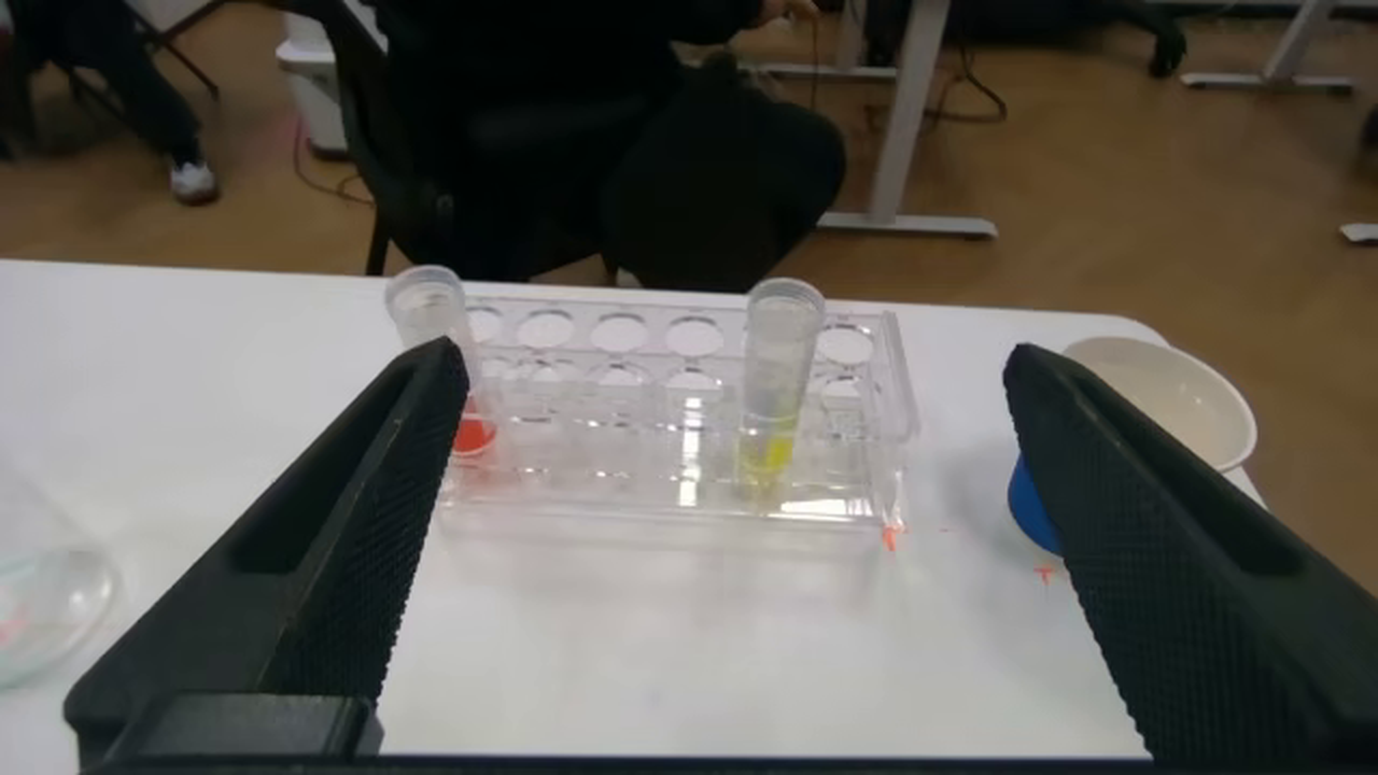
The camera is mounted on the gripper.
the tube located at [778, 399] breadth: 2.6 cm
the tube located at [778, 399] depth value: 30.4 cm
